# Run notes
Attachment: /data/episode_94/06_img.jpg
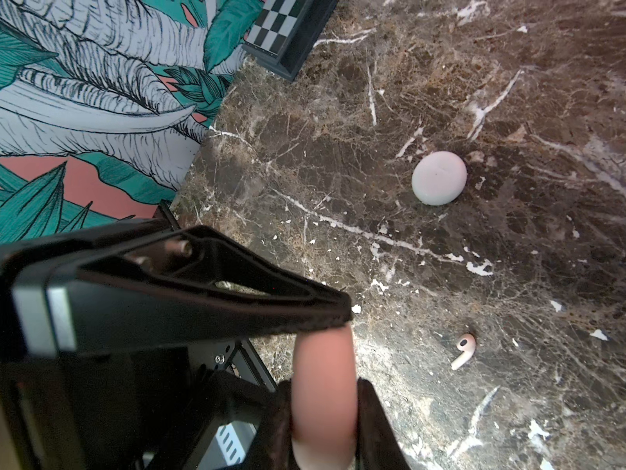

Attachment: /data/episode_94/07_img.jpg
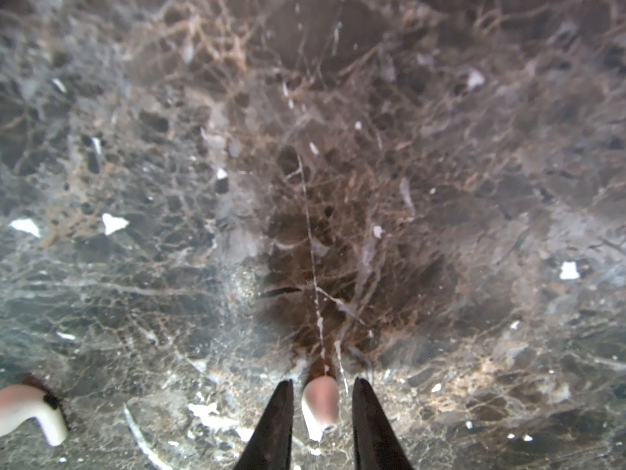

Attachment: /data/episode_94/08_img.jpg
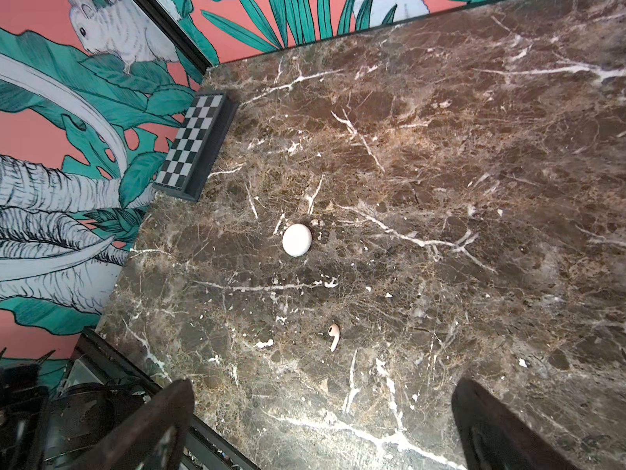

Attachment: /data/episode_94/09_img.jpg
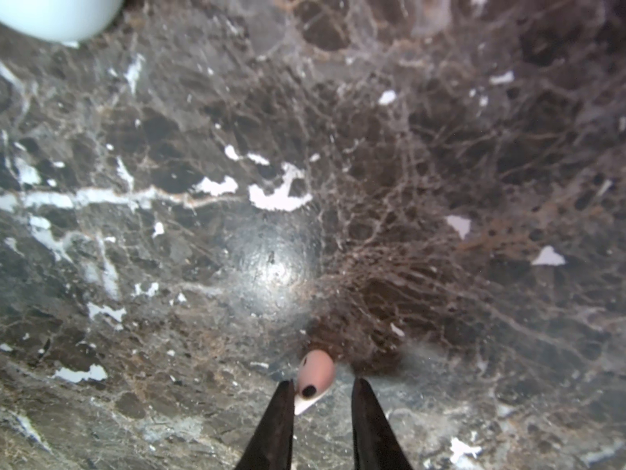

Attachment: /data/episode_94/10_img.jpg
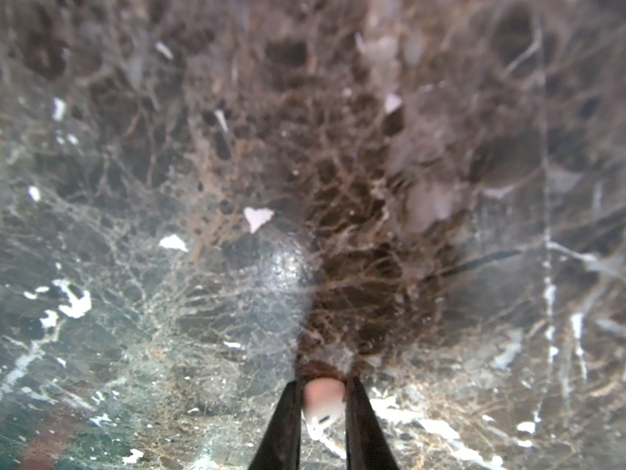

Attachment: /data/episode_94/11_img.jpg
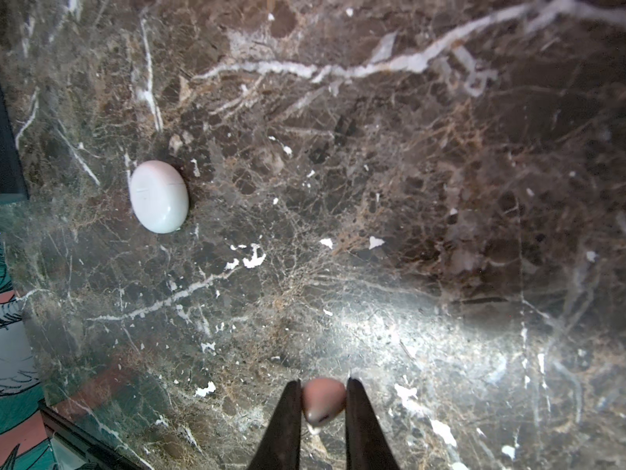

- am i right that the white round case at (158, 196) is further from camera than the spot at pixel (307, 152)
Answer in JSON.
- {"answer": true}
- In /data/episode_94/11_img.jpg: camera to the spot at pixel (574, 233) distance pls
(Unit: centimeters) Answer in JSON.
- {"answer_cm": 9.7}
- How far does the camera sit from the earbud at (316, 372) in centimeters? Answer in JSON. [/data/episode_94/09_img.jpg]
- {"answer_cm": 9.3}
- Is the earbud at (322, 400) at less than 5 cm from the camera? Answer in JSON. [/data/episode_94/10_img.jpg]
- {"answer": false}
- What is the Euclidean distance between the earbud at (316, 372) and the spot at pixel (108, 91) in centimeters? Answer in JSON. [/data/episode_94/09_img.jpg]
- {"answer_cm": 11.3}
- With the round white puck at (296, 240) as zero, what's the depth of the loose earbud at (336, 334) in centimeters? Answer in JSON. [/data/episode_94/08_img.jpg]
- {"answer_cm": -6.4}
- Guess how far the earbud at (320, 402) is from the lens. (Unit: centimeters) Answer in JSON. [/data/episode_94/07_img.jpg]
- {"answer_cm": 9.6}
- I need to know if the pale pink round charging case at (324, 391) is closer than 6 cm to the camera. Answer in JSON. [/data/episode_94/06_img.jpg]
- {"answer": false}
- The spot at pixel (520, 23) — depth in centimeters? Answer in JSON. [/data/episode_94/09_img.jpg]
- {"answer_cm": 6.4}
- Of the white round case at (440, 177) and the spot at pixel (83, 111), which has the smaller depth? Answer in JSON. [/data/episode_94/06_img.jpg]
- {"answer": "white round case at (440, 177)"}
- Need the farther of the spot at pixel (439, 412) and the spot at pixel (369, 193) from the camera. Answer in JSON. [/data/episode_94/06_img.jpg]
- {"answer": "spot at pixel (369, 193)"}
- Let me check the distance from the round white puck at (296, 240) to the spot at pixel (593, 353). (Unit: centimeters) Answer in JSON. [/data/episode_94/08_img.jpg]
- {"answer_cm": 35.4}
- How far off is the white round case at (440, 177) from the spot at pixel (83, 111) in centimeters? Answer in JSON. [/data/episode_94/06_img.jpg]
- {"answer_cm": 58.7}
